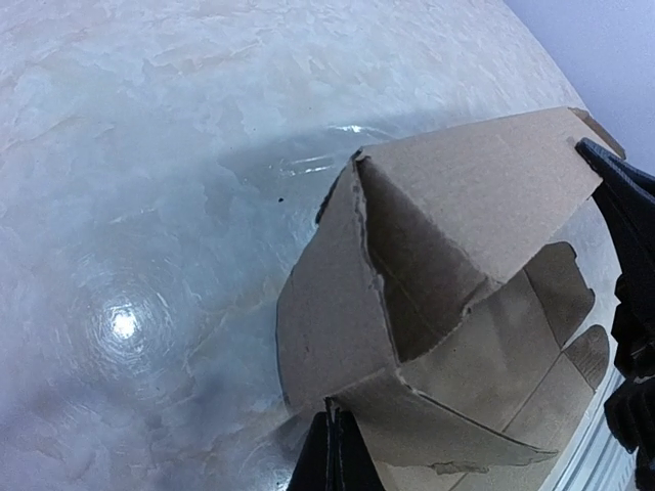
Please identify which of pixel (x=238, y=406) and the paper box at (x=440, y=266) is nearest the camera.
It looks like the paper box at (x=440, y=266) is nearer.
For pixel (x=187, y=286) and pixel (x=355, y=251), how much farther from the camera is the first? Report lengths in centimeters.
Approximately 6.0 centimeters.
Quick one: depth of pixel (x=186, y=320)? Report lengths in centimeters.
I'd estimate 14.4 centimeters.
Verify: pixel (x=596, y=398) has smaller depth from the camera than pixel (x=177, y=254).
No.
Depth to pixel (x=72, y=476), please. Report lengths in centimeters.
Looks like 9.9 centimeters.
